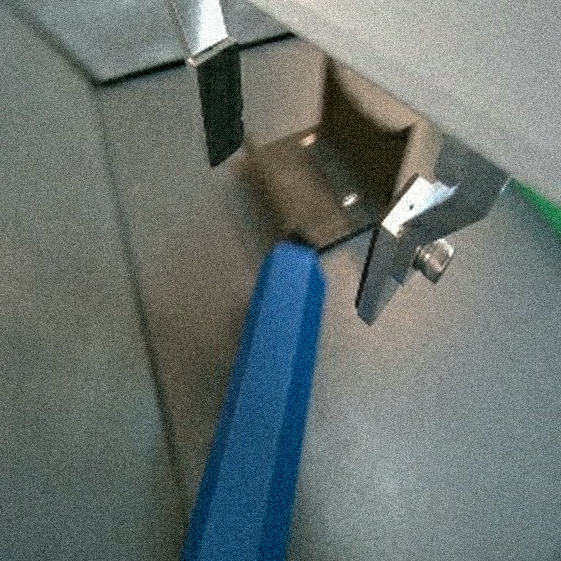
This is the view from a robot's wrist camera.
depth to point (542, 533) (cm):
19.6
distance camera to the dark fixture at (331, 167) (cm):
33.9
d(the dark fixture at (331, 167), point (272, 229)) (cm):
8.2
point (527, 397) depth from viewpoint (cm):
23.5
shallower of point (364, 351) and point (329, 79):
point (364, 351)
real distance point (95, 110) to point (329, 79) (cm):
26.6
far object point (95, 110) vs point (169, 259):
point (95, 110)
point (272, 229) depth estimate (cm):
31.0
